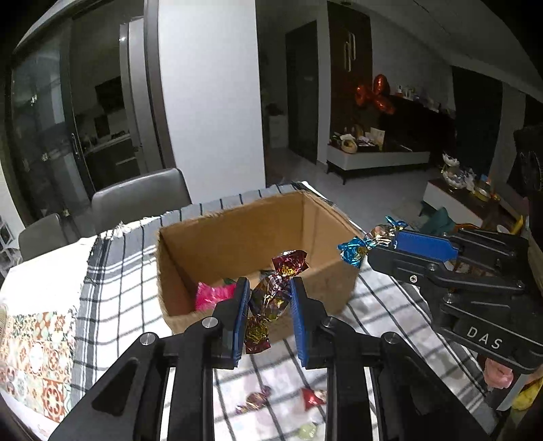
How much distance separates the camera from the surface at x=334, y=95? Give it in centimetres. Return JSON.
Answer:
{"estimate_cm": 194.0}
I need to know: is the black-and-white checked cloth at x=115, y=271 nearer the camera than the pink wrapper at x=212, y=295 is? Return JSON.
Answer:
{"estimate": false}
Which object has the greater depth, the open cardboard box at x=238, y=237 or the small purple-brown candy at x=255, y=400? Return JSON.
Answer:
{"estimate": "open cardboard box"}
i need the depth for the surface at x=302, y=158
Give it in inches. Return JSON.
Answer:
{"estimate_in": 118.4}
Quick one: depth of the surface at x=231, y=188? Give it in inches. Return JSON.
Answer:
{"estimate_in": 56.9}
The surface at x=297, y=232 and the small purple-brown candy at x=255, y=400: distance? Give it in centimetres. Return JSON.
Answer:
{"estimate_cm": 27.7}
